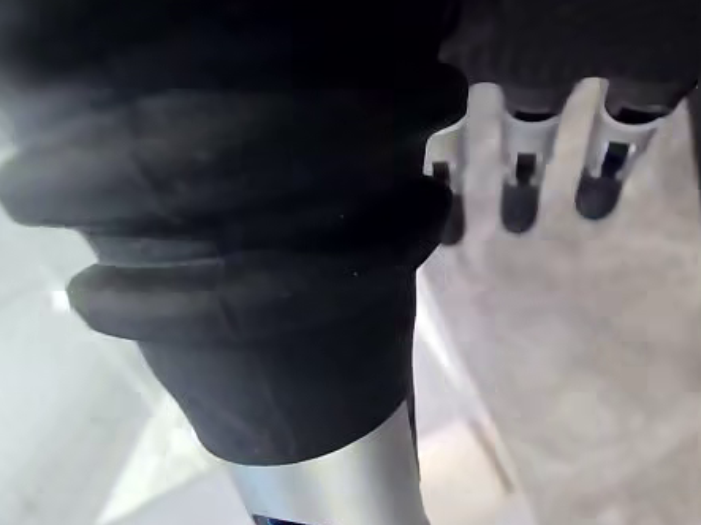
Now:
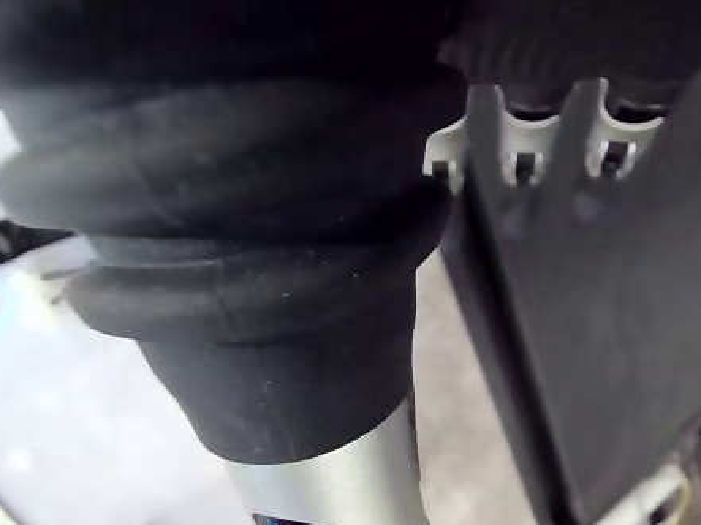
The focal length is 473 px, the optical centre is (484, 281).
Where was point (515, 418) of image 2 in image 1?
out of view
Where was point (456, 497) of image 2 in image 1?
[664, 430]
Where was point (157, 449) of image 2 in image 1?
hidden
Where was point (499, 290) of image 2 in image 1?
out of view
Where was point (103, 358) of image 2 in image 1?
hidden
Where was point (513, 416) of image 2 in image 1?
out of view
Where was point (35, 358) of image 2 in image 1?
hidden
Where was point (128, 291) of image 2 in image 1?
on the gripper
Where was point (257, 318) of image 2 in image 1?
on the gripper
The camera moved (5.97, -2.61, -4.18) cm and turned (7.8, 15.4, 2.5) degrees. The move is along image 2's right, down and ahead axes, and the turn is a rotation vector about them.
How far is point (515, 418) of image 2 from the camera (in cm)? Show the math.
Same point in image 1: out of view, so can't triangulate
Depth by eye ~ 37.7 cm
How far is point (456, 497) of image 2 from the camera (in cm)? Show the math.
Same point in image 1: (664, 430)
Lens distortion: small
Without the rotation = (664, 430) rotated by (-7.8, -15.4, -2.5) degrees = (542, 487)
Disparity in x = 542 - 456 = 86 px
Pixels from centre = 542 - 484 = 58 px
Depth = (focal length * move right - pixels from centre * move ahead) / disparity = (473 * 5.97 - 58 * (-4.18)) / 86 = (2823.81 - (-242.44)) / 86 = 3066.25 / 86 = 35.7 cm
